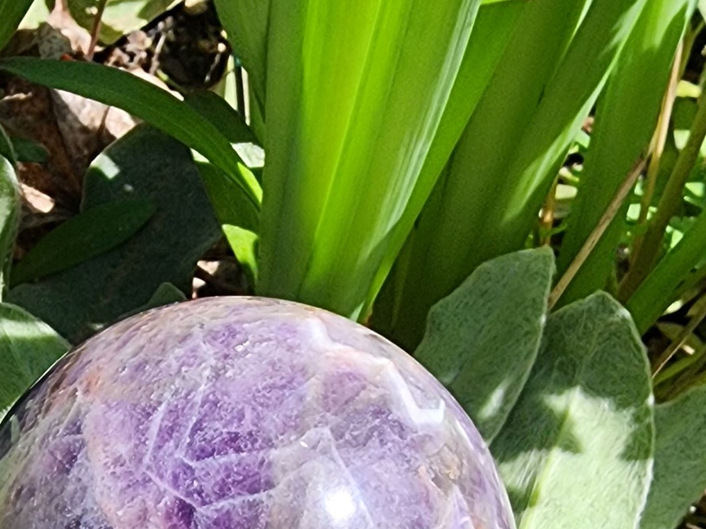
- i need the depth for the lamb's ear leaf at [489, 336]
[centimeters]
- about 27.6 cm
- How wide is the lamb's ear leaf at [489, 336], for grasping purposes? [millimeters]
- about 15 mm
